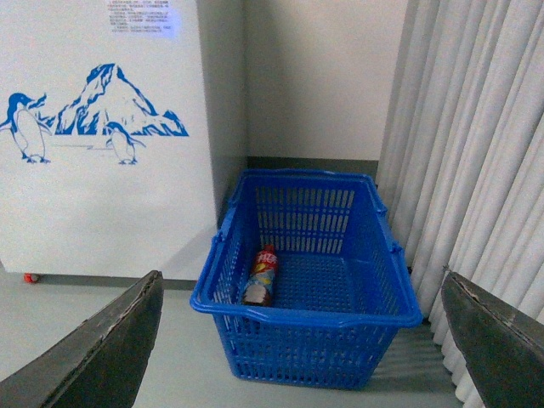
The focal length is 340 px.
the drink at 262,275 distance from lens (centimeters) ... 80.6
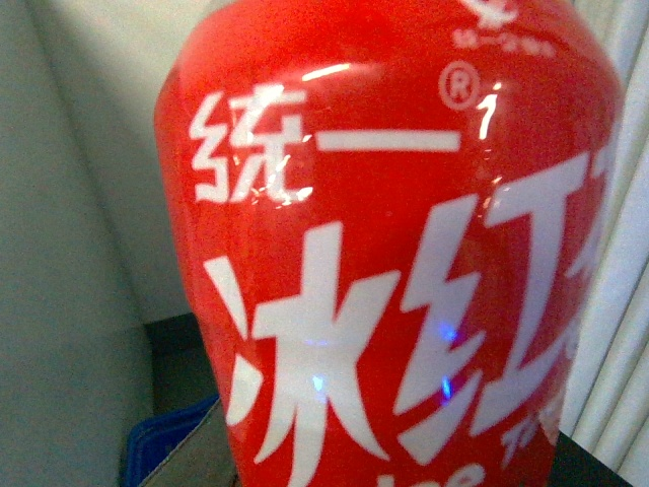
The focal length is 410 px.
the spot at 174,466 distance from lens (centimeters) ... 6.4
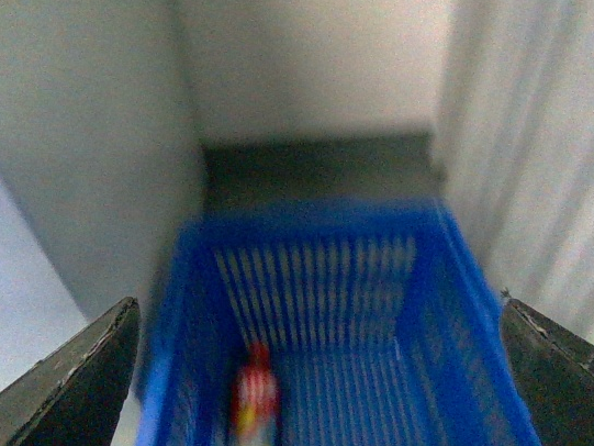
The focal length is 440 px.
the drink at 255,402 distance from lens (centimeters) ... 58.0
